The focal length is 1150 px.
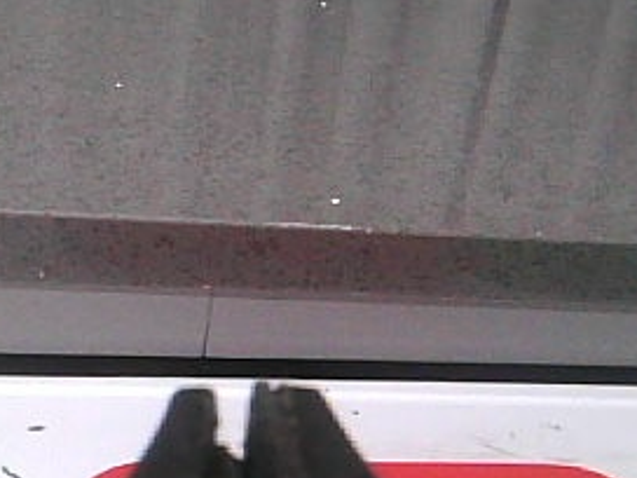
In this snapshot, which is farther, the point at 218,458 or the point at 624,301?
the point at 624,301

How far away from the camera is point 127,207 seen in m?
0.584

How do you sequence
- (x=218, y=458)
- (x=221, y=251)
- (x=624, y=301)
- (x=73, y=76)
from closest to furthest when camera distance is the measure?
(x=218, y=458) → (x=221, y=251) → (x=624, y=301) → (x=73, y=76)

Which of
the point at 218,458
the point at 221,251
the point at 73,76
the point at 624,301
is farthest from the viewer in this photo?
the point at 73,76

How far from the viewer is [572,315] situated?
0.663 metres

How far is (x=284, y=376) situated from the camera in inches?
25.53

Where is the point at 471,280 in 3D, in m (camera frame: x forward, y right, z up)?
(0.633, 0.083, -0.022)

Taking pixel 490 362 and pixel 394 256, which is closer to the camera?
pixel 394 256

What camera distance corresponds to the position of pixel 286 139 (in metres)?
0.703

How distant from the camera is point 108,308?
0.602 metres

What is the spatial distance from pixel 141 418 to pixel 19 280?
94 mm

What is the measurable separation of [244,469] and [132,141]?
1.850 ft

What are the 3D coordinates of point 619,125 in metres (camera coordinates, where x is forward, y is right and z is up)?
(0.827, 0.212, 0.081)

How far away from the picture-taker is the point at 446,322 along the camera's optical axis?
0.649 m

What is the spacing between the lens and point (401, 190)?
2.161 feet

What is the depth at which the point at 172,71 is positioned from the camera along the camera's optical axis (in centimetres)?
78.8

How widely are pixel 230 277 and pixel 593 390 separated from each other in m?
0.231

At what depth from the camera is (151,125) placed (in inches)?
27.26

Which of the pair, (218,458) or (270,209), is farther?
(270,209)

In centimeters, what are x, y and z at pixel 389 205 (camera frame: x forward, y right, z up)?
(63.9, 3.9, 1.9)

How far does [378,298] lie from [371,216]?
46 millimetres

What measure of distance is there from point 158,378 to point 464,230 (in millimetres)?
184

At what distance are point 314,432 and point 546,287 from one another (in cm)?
55.0
